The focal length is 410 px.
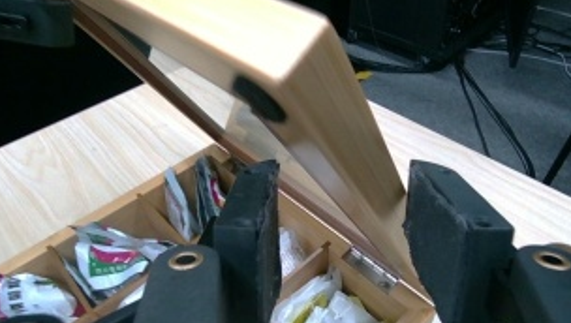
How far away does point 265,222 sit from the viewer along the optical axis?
0.247 feet

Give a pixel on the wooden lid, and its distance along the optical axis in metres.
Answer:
(220, 29), 0.063 metres

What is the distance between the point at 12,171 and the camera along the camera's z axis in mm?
474

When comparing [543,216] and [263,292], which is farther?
[543,216]

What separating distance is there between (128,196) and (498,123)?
1.461m

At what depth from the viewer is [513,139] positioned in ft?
4.518

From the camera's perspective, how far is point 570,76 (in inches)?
64.75

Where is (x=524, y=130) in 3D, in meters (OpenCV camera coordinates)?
(0.861, -0.111, 1.416)

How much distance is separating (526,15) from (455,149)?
1248mm

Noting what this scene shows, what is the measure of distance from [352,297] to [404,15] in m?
1.590

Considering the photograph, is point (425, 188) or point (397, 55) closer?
point (425, 188)

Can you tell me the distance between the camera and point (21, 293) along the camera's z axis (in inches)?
10.50

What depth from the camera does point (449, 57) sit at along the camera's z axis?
1.720 meters

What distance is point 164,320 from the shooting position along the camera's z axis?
5.5 centimetres

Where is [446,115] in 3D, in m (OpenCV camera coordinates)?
(0.607, -0.174, 1.510)

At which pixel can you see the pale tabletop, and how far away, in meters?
(51, 166), 0.477 meters

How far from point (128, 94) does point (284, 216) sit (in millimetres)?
380

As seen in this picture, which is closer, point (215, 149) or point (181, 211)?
point (181, 211)

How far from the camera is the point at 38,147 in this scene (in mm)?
506
